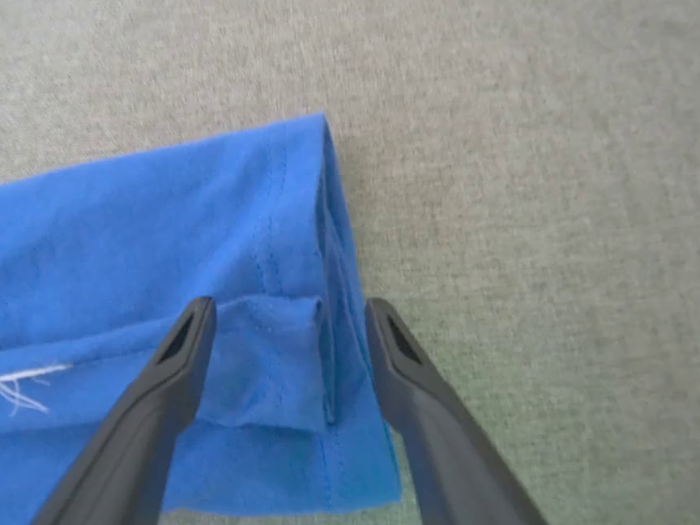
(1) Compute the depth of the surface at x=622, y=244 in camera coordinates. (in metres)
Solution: 0.131 m.
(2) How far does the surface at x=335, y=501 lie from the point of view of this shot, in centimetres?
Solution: 10.8 cm.
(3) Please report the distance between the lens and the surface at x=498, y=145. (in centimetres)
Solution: 13.9 cm.
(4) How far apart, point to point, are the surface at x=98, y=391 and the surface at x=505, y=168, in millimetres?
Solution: 141 mm.
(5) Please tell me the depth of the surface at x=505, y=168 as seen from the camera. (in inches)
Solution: 5.4 in.
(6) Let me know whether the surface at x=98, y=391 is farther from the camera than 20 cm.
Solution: No.
